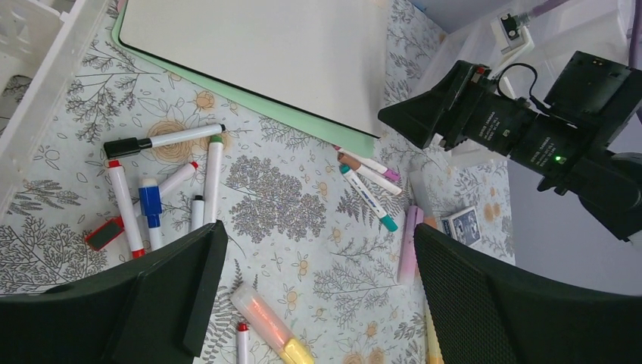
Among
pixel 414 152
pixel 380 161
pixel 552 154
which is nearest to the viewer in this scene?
pixel 552 154

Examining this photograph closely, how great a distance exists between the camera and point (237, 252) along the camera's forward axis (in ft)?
1.046

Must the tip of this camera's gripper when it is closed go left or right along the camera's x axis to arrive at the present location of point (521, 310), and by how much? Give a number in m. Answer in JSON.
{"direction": "right", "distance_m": 0.044}

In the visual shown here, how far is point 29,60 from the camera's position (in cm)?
23.0

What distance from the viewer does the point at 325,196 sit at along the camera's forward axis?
399 millimetres

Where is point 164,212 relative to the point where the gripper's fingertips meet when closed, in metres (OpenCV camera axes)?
(-0.135, 0.005, 0.133)

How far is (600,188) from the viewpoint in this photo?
0.294 meters

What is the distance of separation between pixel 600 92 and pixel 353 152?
0.254m

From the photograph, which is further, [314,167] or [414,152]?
[414,152]

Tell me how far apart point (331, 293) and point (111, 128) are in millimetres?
279

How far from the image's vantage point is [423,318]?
19.07 inches

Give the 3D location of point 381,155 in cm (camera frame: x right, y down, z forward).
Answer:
(8.6, -4.3, 47.7)

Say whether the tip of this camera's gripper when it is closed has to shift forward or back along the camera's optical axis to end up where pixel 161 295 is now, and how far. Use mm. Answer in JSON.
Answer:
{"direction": "back", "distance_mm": 60}

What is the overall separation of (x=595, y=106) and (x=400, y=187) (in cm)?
25.0

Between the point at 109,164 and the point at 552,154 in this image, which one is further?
the point at 552,154

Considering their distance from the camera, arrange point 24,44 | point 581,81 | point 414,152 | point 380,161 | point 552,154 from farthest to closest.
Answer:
point 414,152
point 380,161
point 552,154
point 581,81
point 24,44

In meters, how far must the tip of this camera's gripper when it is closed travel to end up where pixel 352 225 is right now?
0.276

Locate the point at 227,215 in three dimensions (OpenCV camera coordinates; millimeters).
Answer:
(-93, 29, 318)

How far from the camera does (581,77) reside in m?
0.302

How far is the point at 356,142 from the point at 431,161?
0.199 m

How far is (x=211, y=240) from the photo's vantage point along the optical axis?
0.128 metres

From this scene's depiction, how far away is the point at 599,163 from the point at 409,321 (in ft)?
0.988

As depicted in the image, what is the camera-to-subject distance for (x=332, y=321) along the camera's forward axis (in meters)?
0.378

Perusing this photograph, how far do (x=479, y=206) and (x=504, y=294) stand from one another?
24.78 inches

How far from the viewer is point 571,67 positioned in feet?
1.009

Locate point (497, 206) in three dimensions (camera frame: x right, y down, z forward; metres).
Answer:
(0.376, 0.045, 0.695)

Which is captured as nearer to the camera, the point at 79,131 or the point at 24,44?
the point at 24,44
